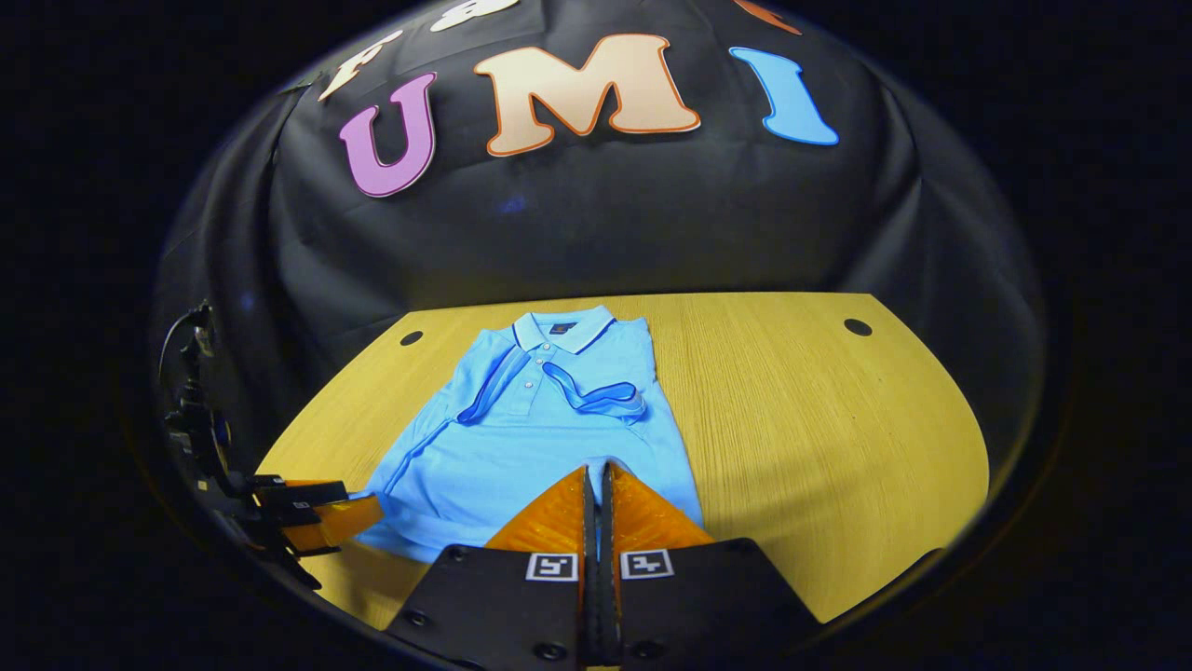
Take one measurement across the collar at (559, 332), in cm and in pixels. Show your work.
True size ≈ 14.9 cm
Edges: (515, 336), (606, 328)
Apparent size = sqrt((606 - 515)^2 + (336 - 328)^2) = 91 px
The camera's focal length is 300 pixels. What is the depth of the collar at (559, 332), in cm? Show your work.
Depth = focal length * true size / apparent size = 300 * 14.9 / 91 = 49.1 cm
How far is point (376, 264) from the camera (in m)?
0.525
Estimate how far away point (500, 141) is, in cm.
36.9
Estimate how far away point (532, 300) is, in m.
0.585
